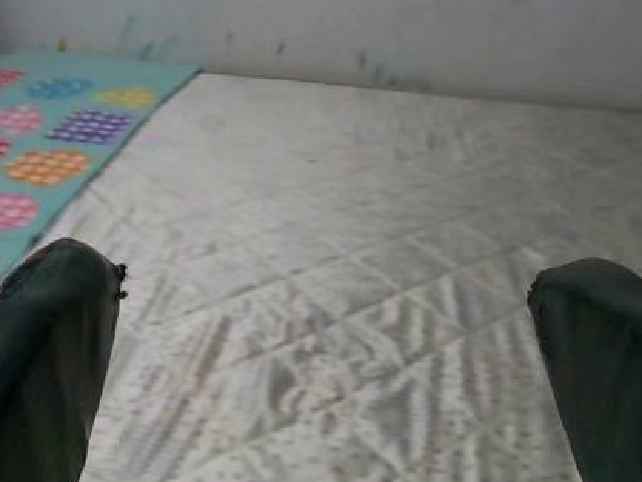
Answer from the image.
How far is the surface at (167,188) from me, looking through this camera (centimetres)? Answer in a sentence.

I'd say 93.4 cm.

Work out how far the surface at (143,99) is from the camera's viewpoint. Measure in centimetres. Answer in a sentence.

The camera is 124.7 cm from the surface at (143,99).

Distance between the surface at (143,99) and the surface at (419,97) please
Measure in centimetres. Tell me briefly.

Somewhere around 58.6 cm.

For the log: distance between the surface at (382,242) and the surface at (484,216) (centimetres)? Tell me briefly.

Roughly 18.3 cm in a straight line.

